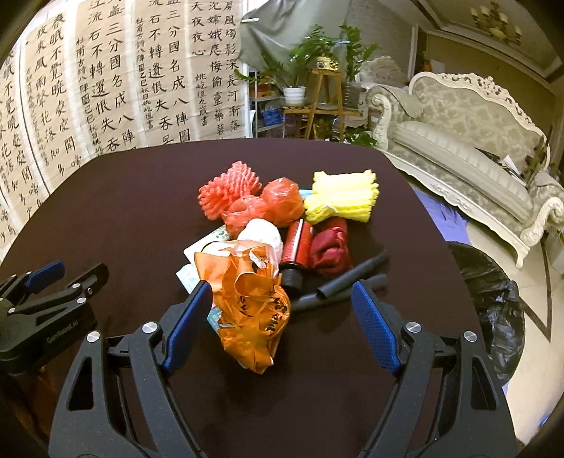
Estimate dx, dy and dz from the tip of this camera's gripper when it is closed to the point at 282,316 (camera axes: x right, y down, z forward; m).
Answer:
(-0.001, 0.013, -0.014)

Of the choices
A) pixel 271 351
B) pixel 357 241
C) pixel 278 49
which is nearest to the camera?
pixel 271 351

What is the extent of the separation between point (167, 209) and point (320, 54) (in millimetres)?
1448

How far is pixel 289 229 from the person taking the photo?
20.2 cm

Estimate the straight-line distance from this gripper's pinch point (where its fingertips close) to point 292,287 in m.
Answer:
0.031

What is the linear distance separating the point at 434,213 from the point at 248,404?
157.9cm

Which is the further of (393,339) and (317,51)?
(317,51)

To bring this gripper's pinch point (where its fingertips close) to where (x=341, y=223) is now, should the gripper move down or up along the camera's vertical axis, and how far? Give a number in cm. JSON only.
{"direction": "up", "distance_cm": 4.1}

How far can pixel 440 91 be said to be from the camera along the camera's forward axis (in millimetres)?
1346

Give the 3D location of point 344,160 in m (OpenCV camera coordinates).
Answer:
(0.110, -0.121, 0.364)

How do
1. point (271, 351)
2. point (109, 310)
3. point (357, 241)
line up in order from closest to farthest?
point (271, 351) < point (109, 310) < point (357, 241)

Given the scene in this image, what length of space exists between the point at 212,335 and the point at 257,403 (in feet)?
0.200

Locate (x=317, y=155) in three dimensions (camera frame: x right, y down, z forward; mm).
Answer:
(62, -131, 372)

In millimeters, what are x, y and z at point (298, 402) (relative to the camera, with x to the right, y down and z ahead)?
(10, 114, 109)

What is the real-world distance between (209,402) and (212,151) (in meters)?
0.392

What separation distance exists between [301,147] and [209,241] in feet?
0.906

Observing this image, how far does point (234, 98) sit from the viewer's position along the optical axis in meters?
1.078

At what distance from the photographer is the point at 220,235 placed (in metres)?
0.208

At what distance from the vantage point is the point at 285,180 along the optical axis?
0.202 meters

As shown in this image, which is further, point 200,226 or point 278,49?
point 278,49

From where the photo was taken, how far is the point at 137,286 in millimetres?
165

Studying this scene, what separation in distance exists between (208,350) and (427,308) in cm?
18.7

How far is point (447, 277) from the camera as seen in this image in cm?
17.9

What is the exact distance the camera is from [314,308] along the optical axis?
16.3cm

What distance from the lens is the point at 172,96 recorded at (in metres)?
0.852

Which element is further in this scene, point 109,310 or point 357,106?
point 357,106

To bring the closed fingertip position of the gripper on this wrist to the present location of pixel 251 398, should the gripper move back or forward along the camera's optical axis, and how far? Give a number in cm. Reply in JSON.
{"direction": "back", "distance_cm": 2.0}
